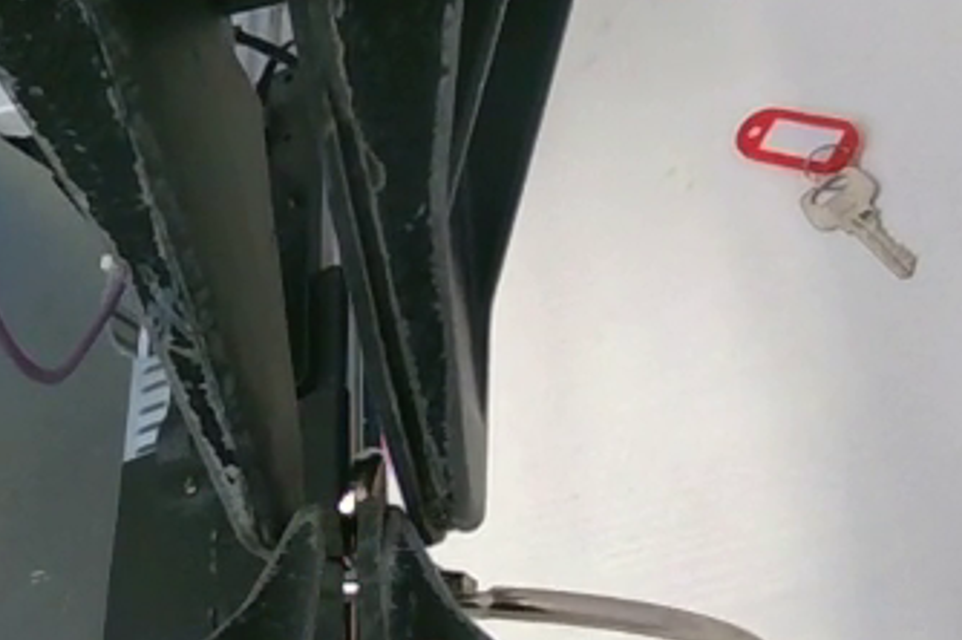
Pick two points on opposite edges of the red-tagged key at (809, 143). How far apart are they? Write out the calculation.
True size ≈ 4.6 cm
Edge pixels: (737, 129), (856, 153)
Size in pixels = √((856 − 737)² + (153 − 129)²) = 121 px
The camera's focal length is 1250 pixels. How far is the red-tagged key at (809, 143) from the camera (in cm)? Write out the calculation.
Depth = focal length × true size / size in pixels = 1250 × 4.6 / 121 = 47.5 cm
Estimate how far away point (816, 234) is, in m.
0.44
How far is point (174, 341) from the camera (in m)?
0.14
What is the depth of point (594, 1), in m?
0.56
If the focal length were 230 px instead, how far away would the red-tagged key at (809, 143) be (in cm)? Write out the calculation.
Depth = focal length × true size / size in pixels = 230 × 4.6 / 121 = 8.7 cm
